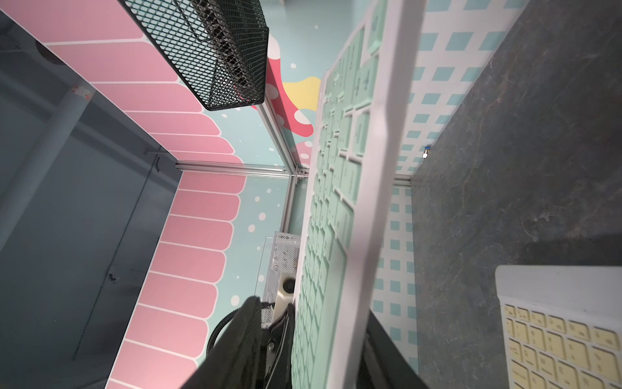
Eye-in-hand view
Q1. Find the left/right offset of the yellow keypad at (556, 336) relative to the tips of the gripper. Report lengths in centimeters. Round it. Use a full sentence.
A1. The lateral shift required before the jaws line up with the yellow keypad at (556, 336) is 20 centimeters right.

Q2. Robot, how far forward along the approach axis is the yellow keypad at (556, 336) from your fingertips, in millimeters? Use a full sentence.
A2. The approach-axis offset between the TCP and the yellow keypad at (556, 336) is 44 millimeters.

